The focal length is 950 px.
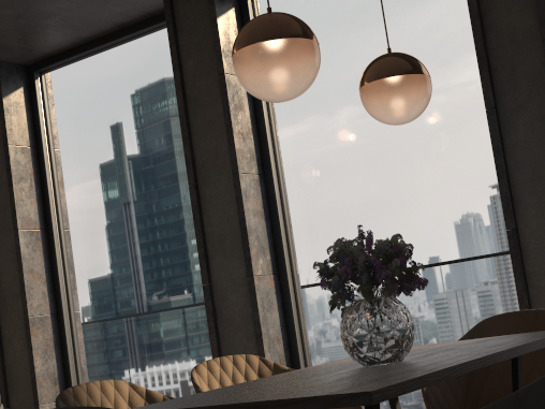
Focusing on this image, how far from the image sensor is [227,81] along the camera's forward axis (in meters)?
5.58

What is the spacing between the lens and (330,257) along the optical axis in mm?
2799

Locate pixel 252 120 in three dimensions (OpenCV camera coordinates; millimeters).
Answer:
(-118, -502, 5711)

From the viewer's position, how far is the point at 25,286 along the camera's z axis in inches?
256

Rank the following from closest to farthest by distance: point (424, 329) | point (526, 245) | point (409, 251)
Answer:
point (409, 251) → point (526, 245) → point (424, 329)

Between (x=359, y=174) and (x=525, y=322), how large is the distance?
6.21 ft

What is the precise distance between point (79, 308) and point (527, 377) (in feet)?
12.5

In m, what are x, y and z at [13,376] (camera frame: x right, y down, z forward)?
(-1.80, 1.19, 6.60)

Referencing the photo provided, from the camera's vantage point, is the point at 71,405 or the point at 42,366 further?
the point at 42,366

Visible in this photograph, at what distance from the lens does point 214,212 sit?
222 inches

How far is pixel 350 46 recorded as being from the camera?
5.43 meters

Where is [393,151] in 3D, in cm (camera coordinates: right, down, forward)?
(67, -29, 527)

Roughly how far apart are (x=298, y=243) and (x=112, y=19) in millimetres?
1951

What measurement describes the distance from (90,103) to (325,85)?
190 cm

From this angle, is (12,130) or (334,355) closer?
(334,355)

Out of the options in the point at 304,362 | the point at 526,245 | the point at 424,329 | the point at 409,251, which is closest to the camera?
the point at 409,251

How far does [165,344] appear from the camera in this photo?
6.18 m

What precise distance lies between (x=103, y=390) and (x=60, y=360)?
3858 mm

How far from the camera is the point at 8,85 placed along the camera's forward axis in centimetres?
673

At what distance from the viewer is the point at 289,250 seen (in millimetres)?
5644

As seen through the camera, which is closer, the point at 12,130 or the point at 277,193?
the point at 277,193

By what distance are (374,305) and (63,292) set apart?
4404mm

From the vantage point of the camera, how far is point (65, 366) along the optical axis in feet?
21.8
